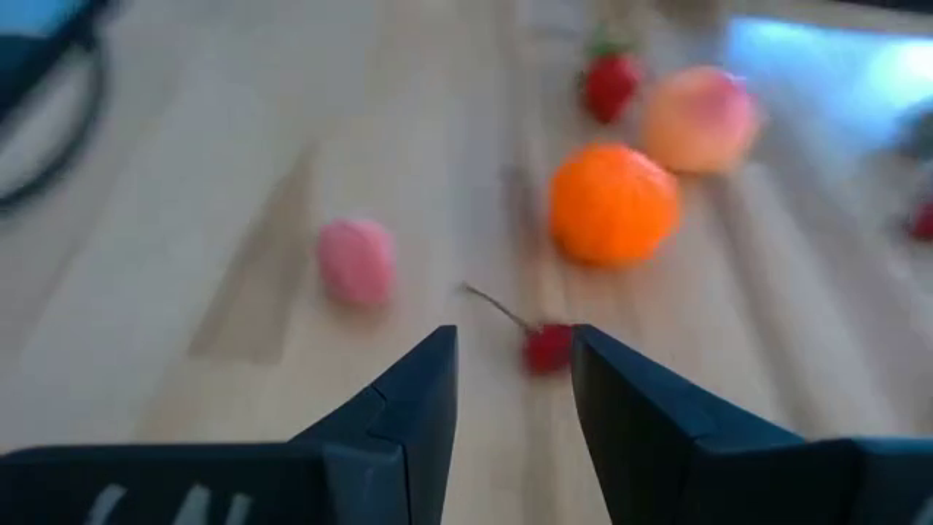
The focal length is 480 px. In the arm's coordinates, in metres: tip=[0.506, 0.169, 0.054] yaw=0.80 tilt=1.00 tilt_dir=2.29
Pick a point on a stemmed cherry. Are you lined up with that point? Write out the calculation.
Stemmed cherry: at (550, 347)
Where the gripper would land if lowered straight down: (481, 427)
Error right in the picture ≈ 0.025 m
Error up in the picture ≈ 0.030 m
Picture right, in the arm's axes = (cos(yaw), sin(yaw)) = (cos(0.80), sin(0.80)) = (0.697, 0.717)
Picture up, in the arm's axes = (-sin(yaw), cos(yaw)) = (-0.717, 0.697)
Move = error right · picture right + error up · picture up = 0.025 · (0.697, 0.717) + 0.030 · (-0.717, 0.697) = (-0.004, 0.039) m
Target = tip + move = (0.506, 0.169) + (-0.004, 0.039) = (0.502, 0.208) m
Length of the move = √((-0.004)² + 0.039²) = 0.039 m
Lined up (within 0.02 m)? 0.039 ≥ 0.02, so no
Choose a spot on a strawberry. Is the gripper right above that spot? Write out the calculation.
Strawberry: at (610, 85)
Where the gripper would land if lowered straight down: (481, 427)
Error right in the picture ≈ 0.068 m
Error up in the picture ≈ 0.179 m
Picture right, in the arm's axes = (cos(yaw), sin(yaw)) = (cos(0.80), sin(0.80)) = (0.697, 0.717)
Picture up, in the arm's axes = (-sin(yaw), cos(yaw)) = (-0.717, 0.697)
Move = error right · picture right + error up · picture up = 0.068 · (0.697, 0.717) + 0.179 · (-0.717, 0.697) = (-0.081, 0.174) m
Target = tip + move = (0.506, 0.169) + (-0.081, 0.174) = (0.425, 0.343) m
Length of the move = √((-0.081)² + 0.174²) = 0.192 m
Lined up (within 0.02 m)? 0.192 ≥ 0.02, so no
